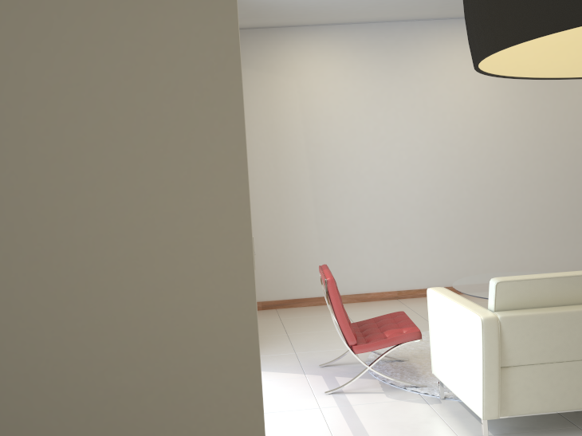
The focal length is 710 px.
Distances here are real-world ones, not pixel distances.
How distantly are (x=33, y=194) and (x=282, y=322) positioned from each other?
5.47 m

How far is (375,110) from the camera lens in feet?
26.4

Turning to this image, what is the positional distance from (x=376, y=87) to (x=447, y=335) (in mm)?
4230

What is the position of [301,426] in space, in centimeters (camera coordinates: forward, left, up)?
(446, -6, -128)

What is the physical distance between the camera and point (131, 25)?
2.07 metres

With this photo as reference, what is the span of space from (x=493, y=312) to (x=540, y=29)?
11.7ft

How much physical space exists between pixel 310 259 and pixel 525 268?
253cm

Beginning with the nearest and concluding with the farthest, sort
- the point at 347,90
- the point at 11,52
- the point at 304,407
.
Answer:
the point at 11,52 → the point at 304,407 → the point at 347,90

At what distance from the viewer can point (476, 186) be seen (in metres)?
8.25

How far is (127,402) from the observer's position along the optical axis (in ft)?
7.03

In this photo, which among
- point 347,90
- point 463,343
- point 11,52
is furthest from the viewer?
point 347,90

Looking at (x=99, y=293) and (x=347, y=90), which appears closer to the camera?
(x=99, y=293)

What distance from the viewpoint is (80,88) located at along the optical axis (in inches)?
81.2

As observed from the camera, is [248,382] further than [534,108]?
No

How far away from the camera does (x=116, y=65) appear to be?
207cm

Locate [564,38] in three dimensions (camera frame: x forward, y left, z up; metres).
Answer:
(0.91, -0.35, 0.23)

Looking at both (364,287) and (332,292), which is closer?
(332,292)

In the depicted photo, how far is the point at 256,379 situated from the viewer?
2.18m

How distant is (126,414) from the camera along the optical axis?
2.15 m

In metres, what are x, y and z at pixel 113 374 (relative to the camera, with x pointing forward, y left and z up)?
(2.13, 0.53, -0.47)

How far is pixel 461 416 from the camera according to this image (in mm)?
4491

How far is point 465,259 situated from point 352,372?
325cm

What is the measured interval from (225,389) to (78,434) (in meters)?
0.45
